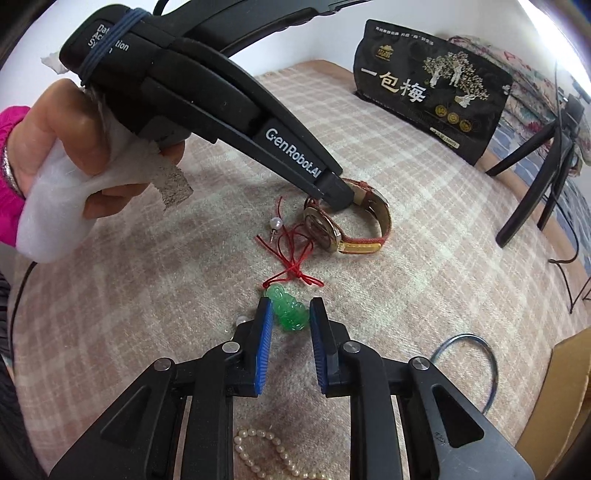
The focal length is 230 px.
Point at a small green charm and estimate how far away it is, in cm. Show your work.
Position in the image: (292, 315)
Edge pixels: (269, 286), (303, 328)
Span in the image = √((303 - 269)² + (328 - 286)²) = 54 px
True span ≈ 3.1 cm
Distance = focal length × true span / span in the image = 230 × 3.1 / 54 = 13.2 cm
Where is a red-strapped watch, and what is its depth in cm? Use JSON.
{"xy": [323, 229], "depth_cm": 13.7}
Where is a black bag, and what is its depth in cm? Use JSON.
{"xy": [448, 91], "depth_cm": 18.9}
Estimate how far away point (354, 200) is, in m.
0.162
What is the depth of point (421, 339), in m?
0.113
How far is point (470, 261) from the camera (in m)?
0.142
